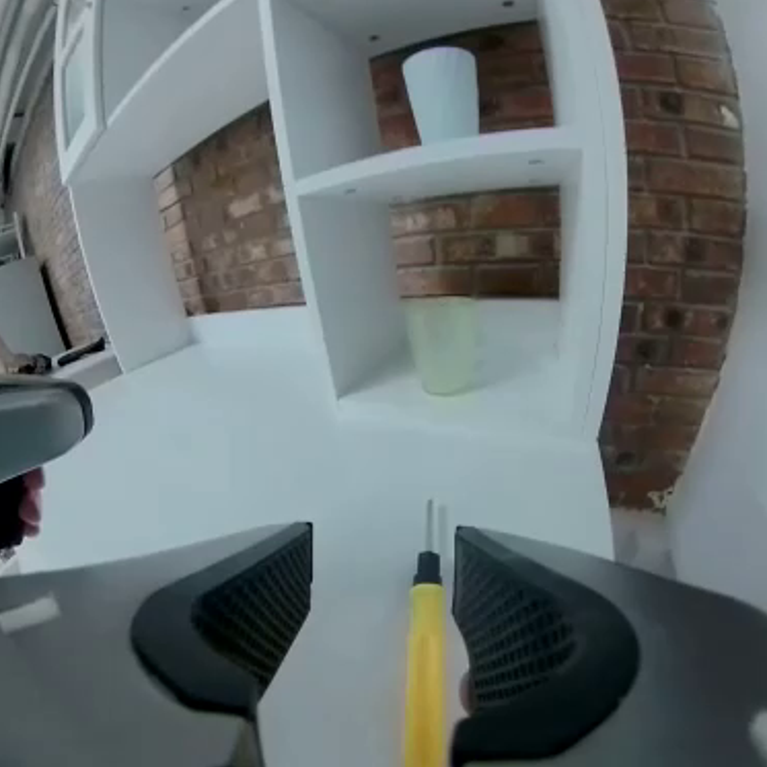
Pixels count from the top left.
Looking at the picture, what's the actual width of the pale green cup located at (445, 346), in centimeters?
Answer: 7.4 centimeters
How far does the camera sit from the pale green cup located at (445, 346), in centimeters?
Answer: 32.3 centimeters
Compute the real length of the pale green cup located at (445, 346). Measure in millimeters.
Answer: 107 millimeters
